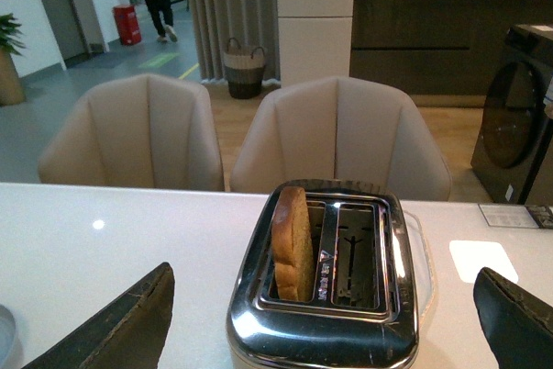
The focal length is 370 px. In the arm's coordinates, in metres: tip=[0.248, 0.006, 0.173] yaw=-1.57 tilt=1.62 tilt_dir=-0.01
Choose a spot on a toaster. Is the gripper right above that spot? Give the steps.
Toaster: pixel (327, 302)
Spot straight below the gripper: below the picture
Gap right in the picture ≈ 0.015 m
Gap up in the picture ≈ 0.142 m
Picture right, in the arm's axes = (cos(yaw), sin(yaw)) = (cos(-1.57), sin(-1.57)) = (0.001, -1.000)
Picture up, in the arm's axes = (-sin(yaw), cos(yaw)) = (1.000, 0.001)
Move = gap right × picture right + gap up × picture up = 0.015 × (0.001, -1.000) + 0.142 × (1.000, 0.001) = (0.142, -0.015) m
New position = tip + move = (0.248, 0.006) + (0.142, -0.015) = (0.390, -0.009) m
Length of the move = √(0.142² + (-0.015)²) = 0.143 m
Lined up (within 0.02 m)? 0.143 ≥ 0.02, so no
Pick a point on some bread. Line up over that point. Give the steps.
Bread: pixel (293, 243)
Spot straight below the gripper: below the picture
Gap right in the picture ≈ -0.011 m
Gap up in the picture ≈ 0.185 m
Picture right, in the arm's axes = (cos(yaw), sin(yaw)) = (cos(-1.57), sin(-1.57)) = (0.001, -1.000)
Picture up, in the arm's axes = (-sin(yaw), cos(yaw)) = (1.000, 0.001)
Move = gap right × picture right + gap up × picture up = -0.011 × (0.001, -1.000) + 0.185 × (1.000, 0.001) = (0.185, 0.011) m
New position = tip + move = (0.248, 0.006) + (0.185, 0.011) = (0.433, 0.017) m
Length of the move = √(0.185² + 0.011²) = 0.185 m
Lined up to begin with (within 0.02 m)? 0.185 ≥ 0.02, so no
